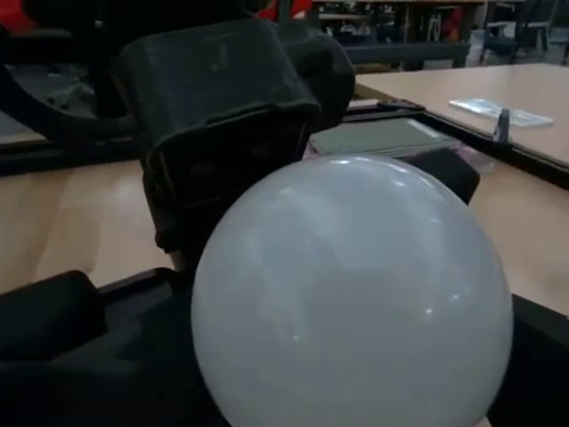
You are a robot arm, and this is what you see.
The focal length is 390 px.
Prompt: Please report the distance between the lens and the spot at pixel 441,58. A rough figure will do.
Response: ~233 centimeters.

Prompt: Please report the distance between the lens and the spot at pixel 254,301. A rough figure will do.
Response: ~6 centimeters.

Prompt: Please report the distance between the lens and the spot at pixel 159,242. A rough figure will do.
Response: ~14 centimeters.

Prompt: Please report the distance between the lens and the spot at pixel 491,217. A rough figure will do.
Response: ~36 centimeters.

